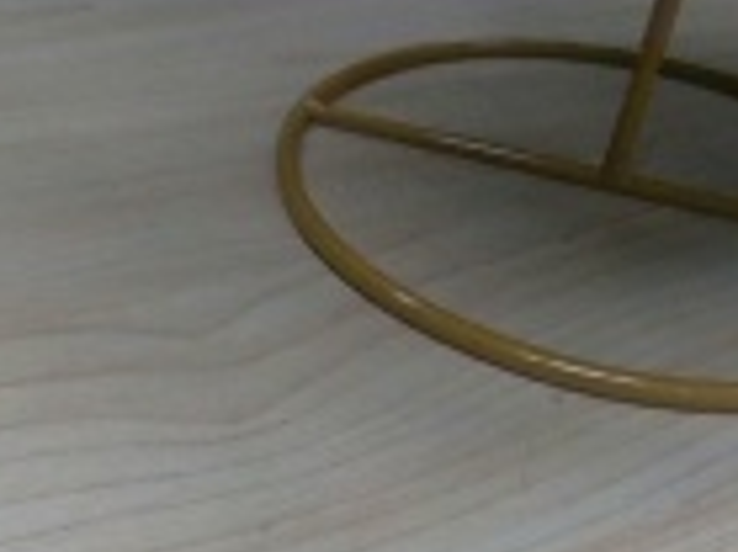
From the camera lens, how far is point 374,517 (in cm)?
19.2

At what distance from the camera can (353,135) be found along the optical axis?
0.30 m

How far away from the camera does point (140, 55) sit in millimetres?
329

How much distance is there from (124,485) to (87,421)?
18 mm

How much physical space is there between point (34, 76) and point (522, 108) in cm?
13.3

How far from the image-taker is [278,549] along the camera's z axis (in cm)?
18.3

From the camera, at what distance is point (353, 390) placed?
0.22 meters

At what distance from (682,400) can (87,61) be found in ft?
0.62

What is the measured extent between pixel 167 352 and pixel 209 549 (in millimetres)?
51

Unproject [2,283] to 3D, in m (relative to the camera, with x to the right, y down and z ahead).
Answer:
(-0.076, 0.001, 0.232)

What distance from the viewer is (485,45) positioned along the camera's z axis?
35.0 cm

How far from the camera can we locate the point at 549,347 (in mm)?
237

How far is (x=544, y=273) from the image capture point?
0.26 meters

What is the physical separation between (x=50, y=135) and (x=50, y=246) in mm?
50

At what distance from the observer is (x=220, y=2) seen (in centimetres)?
36.5

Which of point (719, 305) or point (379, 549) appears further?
point (719, 305)

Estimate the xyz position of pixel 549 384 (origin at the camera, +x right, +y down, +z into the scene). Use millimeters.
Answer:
(33, 21, 229)

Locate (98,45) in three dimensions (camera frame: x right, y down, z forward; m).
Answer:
(-0.079, -0.067, 0.332)

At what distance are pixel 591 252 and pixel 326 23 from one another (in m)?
0.13
